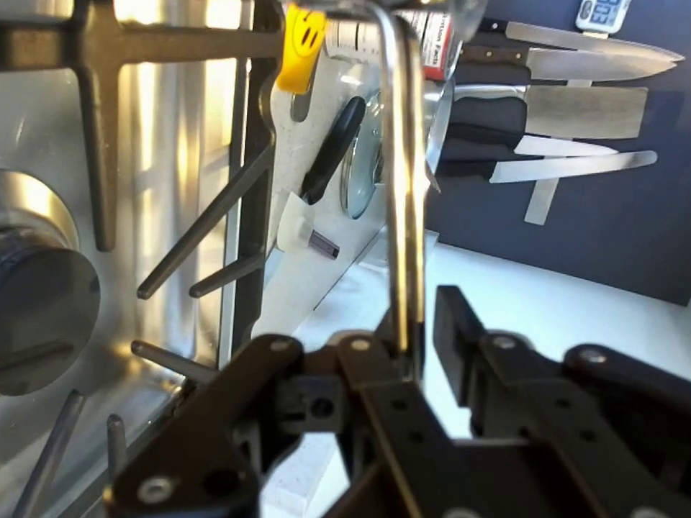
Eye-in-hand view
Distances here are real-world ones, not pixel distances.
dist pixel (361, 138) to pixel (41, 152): 41.7 cm.
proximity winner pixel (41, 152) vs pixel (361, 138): Pixel (41, 152).
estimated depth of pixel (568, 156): 86.9 cm.
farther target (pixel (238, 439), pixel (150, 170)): Pixel (150, 170).
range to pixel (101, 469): 30.9 cm.
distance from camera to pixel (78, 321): 24.1 cm.
